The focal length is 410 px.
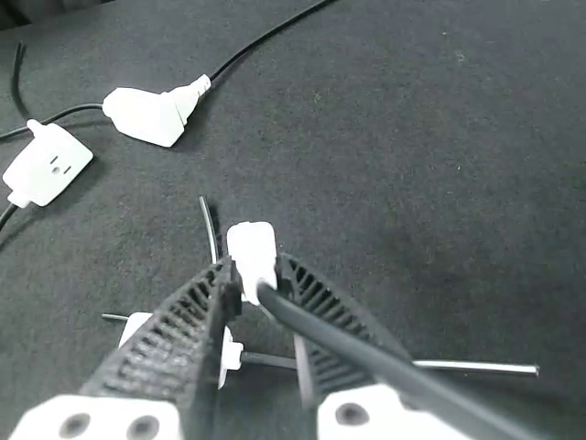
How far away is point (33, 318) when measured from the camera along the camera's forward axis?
0.782 ft

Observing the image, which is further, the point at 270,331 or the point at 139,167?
the point at 139,167

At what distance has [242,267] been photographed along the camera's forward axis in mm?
123

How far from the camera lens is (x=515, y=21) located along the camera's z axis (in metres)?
0.28

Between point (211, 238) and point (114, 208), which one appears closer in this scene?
point (211, 238)

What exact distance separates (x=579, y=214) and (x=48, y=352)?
28.6 centimetres

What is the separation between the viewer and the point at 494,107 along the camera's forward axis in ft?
0.81

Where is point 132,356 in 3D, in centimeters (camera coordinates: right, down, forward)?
(-3.3, 3.0, 8.8)

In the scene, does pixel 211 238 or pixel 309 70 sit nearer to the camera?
pixel 211 238

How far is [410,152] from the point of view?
244 millimetres

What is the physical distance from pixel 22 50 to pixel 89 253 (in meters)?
0.24

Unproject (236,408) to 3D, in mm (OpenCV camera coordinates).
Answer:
(-24, 91, 194)

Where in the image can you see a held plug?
[250, 251]

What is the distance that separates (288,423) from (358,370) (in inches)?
4.72

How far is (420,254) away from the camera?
21.3 cm

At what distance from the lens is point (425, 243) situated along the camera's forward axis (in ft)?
0.71

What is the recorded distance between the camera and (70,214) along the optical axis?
0.885 ft

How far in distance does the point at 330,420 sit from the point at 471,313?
145 mm
